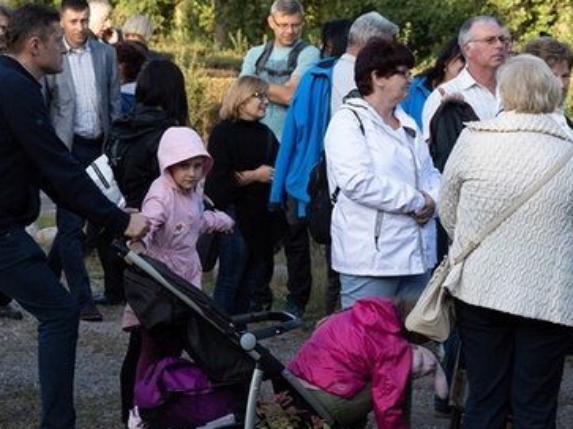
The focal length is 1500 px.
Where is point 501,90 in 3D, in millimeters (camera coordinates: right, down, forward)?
(853, -492, 5951)

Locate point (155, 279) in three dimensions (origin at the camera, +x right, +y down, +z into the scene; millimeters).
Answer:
(-554, 277, 6347)

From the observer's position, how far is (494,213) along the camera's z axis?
5889 millimetres

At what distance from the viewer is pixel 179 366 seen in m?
6.52

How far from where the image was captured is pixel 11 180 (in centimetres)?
627

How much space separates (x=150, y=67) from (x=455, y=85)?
1900mm

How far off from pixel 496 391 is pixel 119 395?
2.78 meters

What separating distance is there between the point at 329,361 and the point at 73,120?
403 cm

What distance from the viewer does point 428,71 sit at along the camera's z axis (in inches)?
339

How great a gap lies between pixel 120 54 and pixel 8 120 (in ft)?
14.1

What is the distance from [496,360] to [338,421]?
0.91 m

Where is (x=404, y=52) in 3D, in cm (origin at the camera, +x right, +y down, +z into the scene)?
(54, -74, 683)

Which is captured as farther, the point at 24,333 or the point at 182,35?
the point at 182,35

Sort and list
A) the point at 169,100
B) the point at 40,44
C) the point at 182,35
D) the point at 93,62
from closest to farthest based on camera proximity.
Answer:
the point at 40,44, the point at 169,100, the point at 93,62, the point at 182,35

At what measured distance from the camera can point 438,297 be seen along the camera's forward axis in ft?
20.3

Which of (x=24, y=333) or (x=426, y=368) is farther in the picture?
(x=24, y=333)

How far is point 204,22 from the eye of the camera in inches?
1633

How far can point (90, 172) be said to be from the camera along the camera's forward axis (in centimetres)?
676

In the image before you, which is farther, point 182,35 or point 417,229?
point 182,35

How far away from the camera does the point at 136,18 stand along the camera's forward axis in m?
10.9

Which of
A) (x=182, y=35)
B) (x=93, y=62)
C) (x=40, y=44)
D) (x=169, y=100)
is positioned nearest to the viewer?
(x=40, y=44)

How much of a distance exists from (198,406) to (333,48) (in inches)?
141

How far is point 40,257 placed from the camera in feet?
20.8
